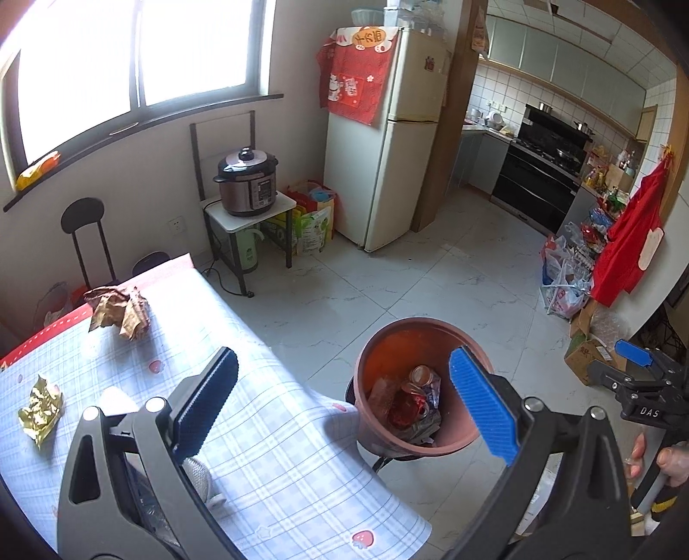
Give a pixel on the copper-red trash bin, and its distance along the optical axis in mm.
column 388, row 340, 480 mm
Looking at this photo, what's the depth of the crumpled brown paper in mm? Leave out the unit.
325
